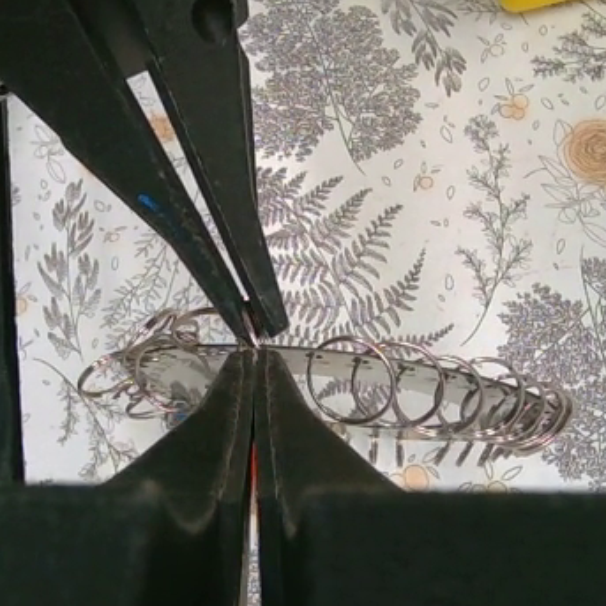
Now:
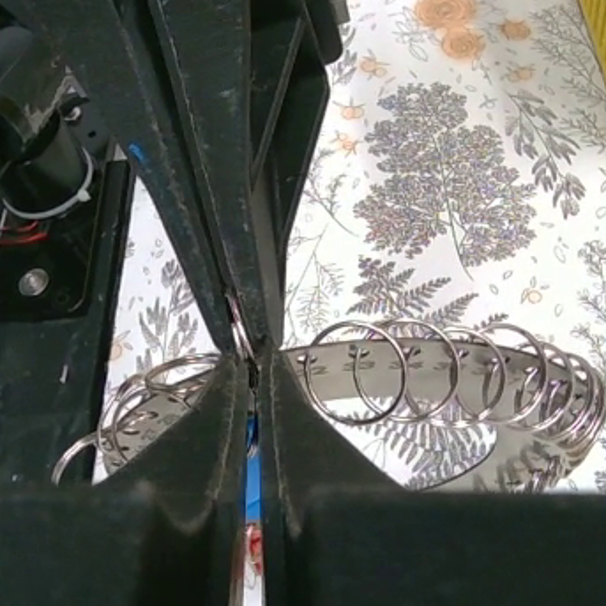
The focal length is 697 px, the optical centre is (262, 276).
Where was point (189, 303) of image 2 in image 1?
[87, 243]
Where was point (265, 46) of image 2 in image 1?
moved
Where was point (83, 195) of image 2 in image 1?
out of view
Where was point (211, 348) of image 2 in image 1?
[116, 287]
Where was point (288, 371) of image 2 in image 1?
on the gripper
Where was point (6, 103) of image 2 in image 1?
out of view
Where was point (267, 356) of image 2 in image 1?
on the gripper
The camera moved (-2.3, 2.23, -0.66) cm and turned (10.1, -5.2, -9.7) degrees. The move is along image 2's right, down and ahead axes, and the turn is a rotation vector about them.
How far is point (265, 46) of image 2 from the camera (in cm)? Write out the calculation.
Match in image 1: it moved, so can't triangulate
Depth by eye ≈ 16.4 cm
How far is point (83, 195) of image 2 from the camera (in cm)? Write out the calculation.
Match in image 1: out of view, so can't triangulate
Depth by eye ≈ 46.1 cm
